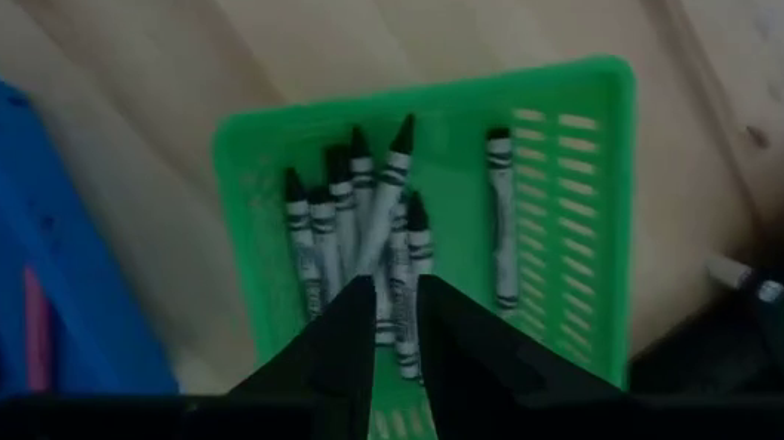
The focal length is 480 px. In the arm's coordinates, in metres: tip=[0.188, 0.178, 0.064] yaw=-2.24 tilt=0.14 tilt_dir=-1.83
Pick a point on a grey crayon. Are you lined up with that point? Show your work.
Grey crayon: at (297, 202)
Where the gripper would land: (361, 203)
Offset right in the picture ≈ -0.022 m
Offset up in the picture ≈ 0.002 m
Picture right, in the arm's axes = (cos(yaw), sin(yaw)) = (cos(-2.24), sin(-2.24)) = (-0.620, -0.784)
Picture up, in the arm's axes = (-sin(yaw), cos(yaw)) = (0.784, -0.620)
Move = offset right * picture right + offset up * picture up = -0.022 * (-0.620, -0.784) + 0.002 * (0.784, -0.620) = (0.015, 0.016) m
Goal = tip + move = (0.188, 0.178) + (0.015, 0.016) = (0.203, 0.194) m
Distance to move = sqrt(0.015^2 + 0.016^2) = 0.022 m
Lined up (within 0.02 m)? 0.022 >= 0.02, so no
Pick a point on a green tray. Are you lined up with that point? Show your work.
Green tray: at (574, 320)
Where the gripper would land: (361, 203)
Offset right in the picture ≈ 0.071 m
Offset up in the picture ≈ -0.037 m
Picture right, in the arm's axes = (cos(yaw), sin(yaw)) = (cos(-2.24), sin(-2.24)) = (-0.620, -0.784)
Picture up, in the arm's axes = (-sin(yaw), cos(yaw)) = (0.784, -0.620)
Move = offset right * picture right + offset up * picture up = 0.071 * (-0.620, -0.784) + (-0.037) * (0.784, -0.620) = (-0.073, -0.033) m
Goal = tip + move = (0.188, 0.178) + (-0.073, -0.033) = (0.115, 0.145) m
Distance to move = sqrt((-0.073)^2 + (-0.033)^2) = 0.080 m
Lined up (within 0.02 m)? 0.080 >= 0.02, so no
